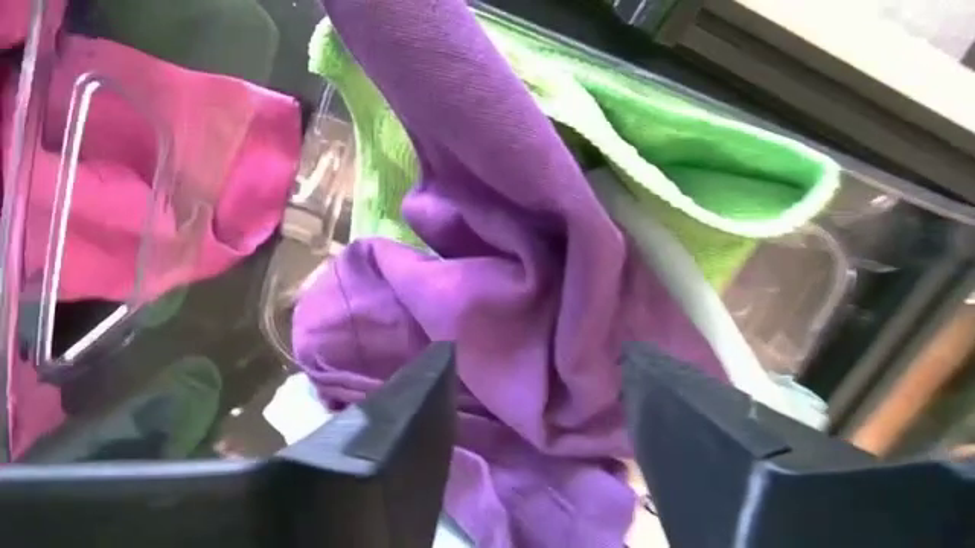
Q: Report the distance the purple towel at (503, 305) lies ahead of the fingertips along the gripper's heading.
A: 0.7 inches
